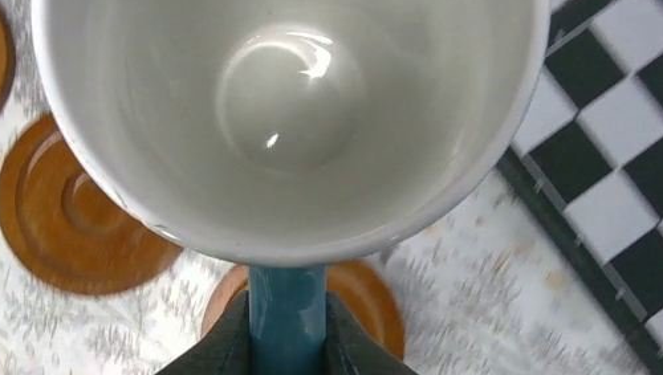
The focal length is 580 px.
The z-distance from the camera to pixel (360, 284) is 307 mm.
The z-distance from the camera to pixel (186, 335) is 311 mm.
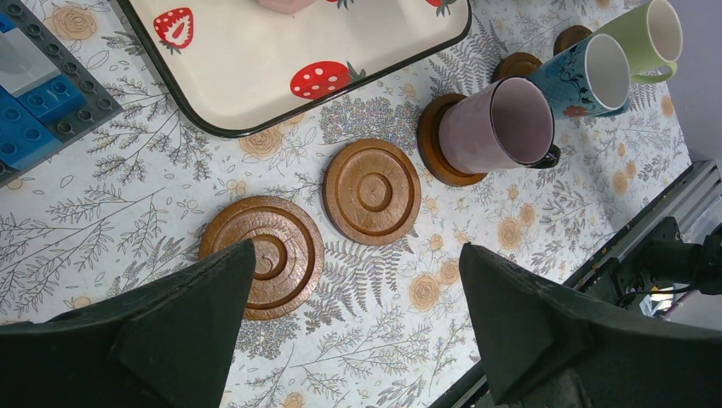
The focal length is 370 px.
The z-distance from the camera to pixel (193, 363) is 94 mm.
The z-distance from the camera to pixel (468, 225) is 440 mm.
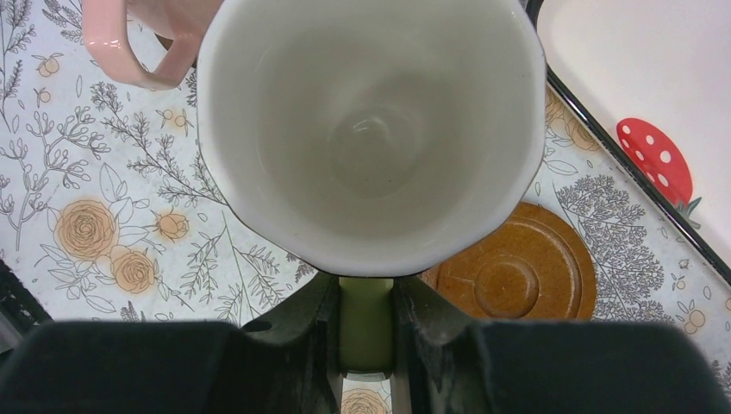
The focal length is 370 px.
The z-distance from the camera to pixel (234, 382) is 32 mm.
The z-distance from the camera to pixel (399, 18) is 97 mm.
